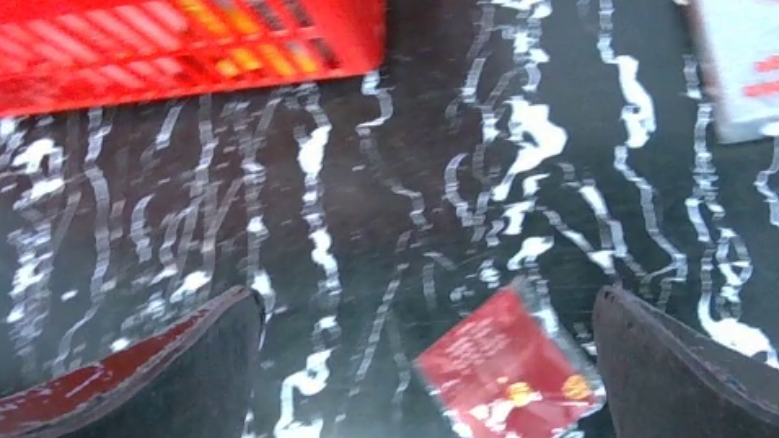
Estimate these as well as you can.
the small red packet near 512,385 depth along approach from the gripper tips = 0.057 m
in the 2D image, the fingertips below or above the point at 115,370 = Above
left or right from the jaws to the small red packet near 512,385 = Right
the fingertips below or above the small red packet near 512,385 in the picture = Above
